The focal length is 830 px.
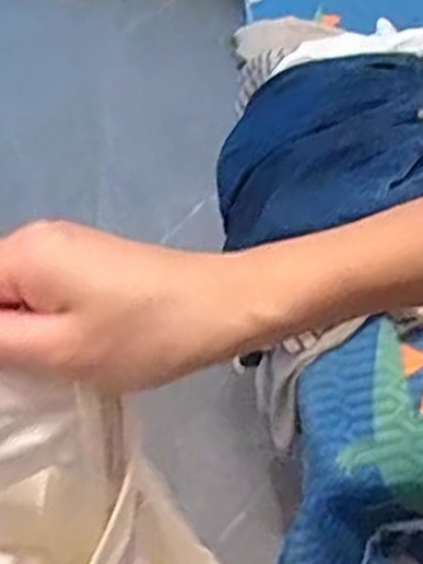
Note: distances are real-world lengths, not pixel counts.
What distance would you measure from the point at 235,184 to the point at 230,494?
1.874 feet

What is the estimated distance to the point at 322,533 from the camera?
3.296ft

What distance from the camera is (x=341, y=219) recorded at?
106.4cm

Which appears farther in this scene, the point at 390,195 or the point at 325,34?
the point at 325,34

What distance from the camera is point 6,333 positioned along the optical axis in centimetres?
30.0

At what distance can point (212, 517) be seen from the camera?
1.504 metres

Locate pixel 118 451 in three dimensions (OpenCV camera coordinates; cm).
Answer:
(-3.4, 6.3, 34.1)

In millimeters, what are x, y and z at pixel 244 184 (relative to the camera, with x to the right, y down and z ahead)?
(47, -140, 1193)

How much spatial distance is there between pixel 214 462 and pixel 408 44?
2.546 ft

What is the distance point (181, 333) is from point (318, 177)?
0.841 meters

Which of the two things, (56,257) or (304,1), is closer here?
(56,257)

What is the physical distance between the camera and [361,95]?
3.760ft

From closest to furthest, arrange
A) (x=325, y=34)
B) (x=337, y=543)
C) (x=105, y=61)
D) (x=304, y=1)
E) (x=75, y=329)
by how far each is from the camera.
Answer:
(x=75, y=329)
(x=337, y=543)
(x=325, y=34)
(x=304, y=1)
(x=105, y=61)

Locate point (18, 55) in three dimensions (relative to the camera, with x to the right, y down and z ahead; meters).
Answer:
(-0.462, -0.539, 1.969)

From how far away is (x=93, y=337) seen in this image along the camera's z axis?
293 millimetres

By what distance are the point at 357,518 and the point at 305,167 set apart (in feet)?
1.446

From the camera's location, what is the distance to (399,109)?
1092 mm

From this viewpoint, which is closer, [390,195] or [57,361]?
[57,361]

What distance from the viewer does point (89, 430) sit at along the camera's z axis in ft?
1.065

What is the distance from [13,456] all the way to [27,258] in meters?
0.074

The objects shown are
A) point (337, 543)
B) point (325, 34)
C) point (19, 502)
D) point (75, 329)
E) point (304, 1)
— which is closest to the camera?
point (75, 329)

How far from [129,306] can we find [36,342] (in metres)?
0.033

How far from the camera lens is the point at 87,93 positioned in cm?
191.0
